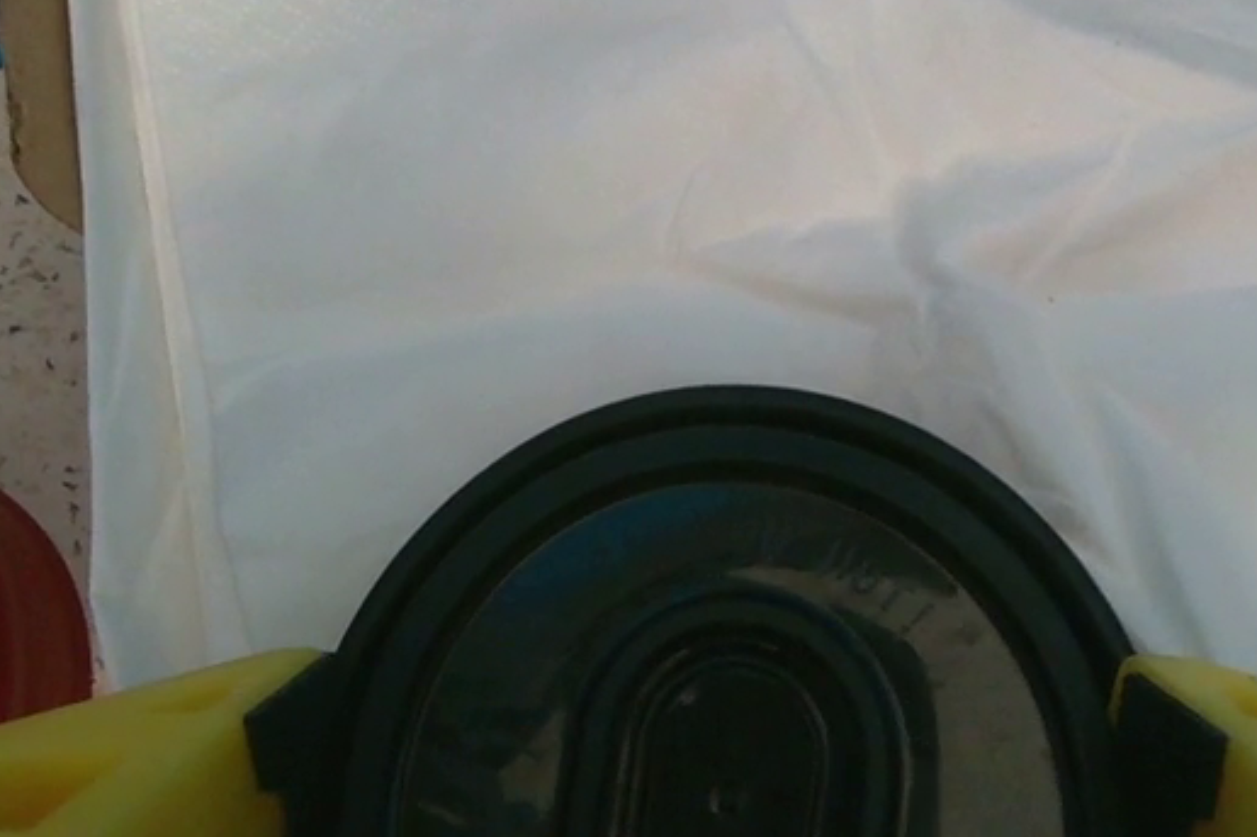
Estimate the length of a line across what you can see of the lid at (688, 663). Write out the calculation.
True size: about 7.6 cm
Edge pixels: (329, 663), (1119, 663)
Size in pixels = 1119 - 329 = 790 px
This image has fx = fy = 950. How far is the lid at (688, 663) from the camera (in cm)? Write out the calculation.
Distance = focal length * true size / size in pixels = 950 * 7.6 / 790 = 9.1 cm
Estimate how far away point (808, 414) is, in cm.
9.8
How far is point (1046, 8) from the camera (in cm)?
13.6
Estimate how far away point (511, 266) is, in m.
0.124
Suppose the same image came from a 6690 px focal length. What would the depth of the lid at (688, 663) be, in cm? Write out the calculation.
Distance = focal length * true size / size in pixels = 6690 * 7.6 / 790 = 64.4 cm
